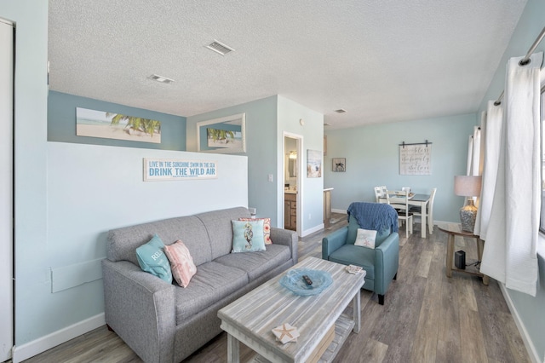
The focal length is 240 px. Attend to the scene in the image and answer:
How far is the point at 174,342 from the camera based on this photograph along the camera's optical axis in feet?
5.16

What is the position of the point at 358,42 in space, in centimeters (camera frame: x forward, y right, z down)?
(248, 90, -146)

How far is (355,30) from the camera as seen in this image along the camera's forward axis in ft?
7.46

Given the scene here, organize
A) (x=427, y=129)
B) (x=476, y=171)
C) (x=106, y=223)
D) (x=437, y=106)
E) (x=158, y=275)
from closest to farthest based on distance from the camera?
(x=158, y=275) < (x=106, y=223) < (x=476, y=171) < (x=437, y=106) < (x=427, y=129)

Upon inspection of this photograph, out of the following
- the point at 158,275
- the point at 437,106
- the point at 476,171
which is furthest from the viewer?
the point at 437,106

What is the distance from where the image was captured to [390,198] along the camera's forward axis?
16.8ft

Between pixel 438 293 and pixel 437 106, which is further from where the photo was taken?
pixel 437 106

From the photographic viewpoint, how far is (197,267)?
2.28 metres

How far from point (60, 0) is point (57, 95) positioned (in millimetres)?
2993

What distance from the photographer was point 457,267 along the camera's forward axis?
3.08 metres

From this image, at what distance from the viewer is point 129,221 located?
7.47ft

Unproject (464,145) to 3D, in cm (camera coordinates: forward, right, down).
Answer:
(554, 451, -85)

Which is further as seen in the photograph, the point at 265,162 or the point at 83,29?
the point at 265,162

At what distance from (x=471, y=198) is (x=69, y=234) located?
5388 millimetres

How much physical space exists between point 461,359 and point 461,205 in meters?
5.14

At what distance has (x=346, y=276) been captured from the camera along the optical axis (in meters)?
1.95

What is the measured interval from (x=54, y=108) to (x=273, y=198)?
412cm

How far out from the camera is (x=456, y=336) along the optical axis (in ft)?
6.34

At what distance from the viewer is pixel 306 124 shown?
16.5ft

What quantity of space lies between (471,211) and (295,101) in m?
3.24

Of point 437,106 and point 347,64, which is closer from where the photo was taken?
point 347,64

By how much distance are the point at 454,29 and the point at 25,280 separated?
4.15 metres

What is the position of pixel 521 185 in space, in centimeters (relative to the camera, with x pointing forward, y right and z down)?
(163, 172, 3)
